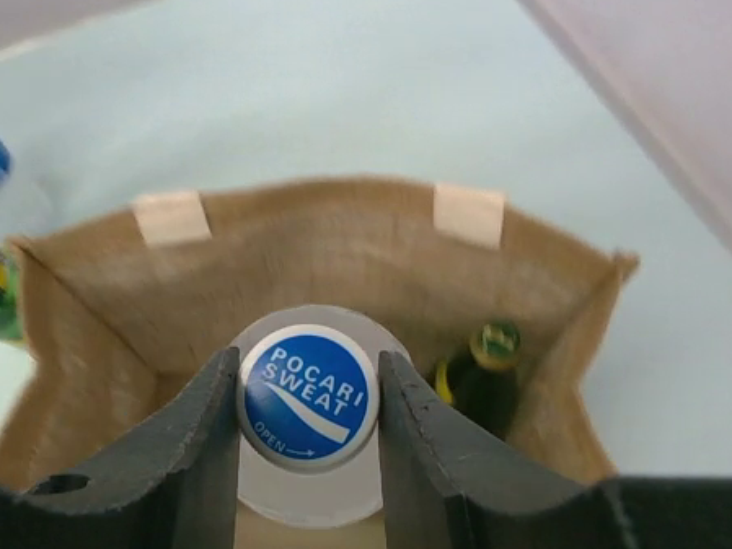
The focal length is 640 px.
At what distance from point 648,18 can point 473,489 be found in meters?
0.652

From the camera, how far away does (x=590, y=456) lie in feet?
0.979

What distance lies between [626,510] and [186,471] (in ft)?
0.184

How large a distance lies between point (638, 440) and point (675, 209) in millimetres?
231

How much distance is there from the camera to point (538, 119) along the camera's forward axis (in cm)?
67.3

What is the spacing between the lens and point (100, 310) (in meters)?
0.401

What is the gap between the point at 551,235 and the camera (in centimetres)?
33.2

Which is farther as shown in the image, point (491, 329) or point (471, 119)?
point (471, 119)

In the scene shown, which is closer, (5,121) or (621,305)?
(621,305)

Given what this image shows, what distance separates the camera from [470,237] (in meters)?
0.357

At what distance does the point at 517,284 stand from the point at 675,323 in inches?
11.06

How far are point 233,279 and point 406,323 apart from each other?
12.8cm

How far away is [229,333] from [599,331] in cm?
29.3

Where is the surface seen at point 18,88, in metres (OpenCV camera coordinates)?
(-0.395, -0.212, 0.697)

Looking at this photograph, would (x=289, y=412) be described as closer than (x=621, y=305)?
Yes

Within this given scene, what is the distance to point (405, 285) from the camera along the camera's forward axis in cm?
42.0

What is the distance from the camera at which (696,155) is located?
24.88 inches

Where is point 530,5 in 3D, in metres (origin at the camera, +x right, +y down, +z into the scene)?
(0.186, -0.305, 0.742)

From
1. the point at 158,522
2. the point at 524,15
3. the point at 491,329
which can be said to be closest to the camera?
the point at 158,522

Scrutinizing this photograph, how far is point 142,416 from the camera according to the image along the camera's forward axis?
1.628ft

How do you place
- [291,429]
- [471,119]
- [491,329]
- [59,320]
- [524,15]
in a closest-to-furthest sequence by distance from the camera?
[291,429] → [59,320] → [491,329] → [471,119] → [524,15]

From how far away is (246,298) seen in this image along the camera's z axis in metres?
0.455

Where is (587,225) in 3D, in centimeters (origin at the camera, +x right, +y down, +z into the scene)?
(20.9, -4.6, 62.1)
